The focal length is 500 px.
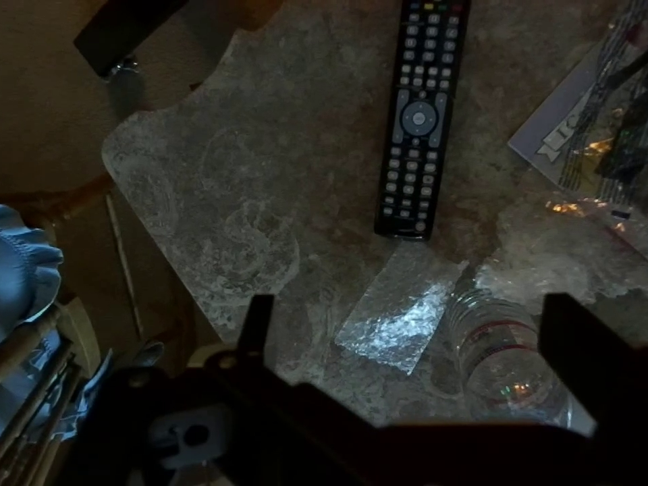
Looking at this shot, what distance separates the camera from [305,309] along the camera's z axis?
1.556ft

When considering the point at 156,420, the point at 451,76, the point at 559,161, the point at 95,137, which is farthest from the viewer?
the point at 95,137

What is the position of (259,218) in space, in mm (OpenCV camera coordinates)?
(-59, -22, 449)

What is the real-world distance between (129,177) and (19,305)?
32.8cm

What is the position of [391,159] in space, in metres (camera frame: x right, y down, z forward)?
(0.053, -0.065, 0.385)

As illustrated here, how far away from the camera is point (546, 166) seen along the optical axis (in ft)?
1.29

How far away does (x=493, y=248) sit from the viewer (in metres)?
0.42

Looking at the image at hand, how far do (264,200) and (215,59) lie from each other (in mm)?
592

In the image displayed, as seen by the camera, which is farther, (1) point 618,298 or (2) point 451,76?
(1) point 618,298

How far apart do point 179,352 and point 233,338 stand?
2.185 ft

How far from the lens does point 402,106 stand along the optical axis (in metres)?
0.37

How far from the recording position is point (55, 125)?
103.2 centimetres

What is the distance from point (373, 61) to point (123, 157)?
0.24m

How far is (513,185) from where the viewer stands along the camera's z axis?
1.332ft

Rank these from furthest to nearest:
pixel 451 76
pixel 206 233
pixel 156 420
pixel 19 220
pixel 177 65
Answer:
pixel 177 65, pixel 19 220, pixel 206 233, pixel 451 76, pixel 156 420

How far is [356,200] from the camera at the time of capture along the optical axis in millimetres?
431

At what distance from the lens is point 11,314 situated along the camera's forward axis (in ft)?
2.13

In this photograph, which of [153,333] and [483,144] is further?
[153,333]

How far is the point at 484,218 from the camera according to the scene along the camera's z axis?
0.42m

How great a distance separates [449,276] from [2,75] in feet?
3.38

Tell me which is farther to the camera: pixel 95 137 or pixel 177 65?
pixel 95 137

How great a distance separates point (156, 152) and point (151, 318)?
29.43 inches

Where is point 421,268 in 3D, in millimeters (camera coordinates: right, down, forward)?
(87, 23, 441)
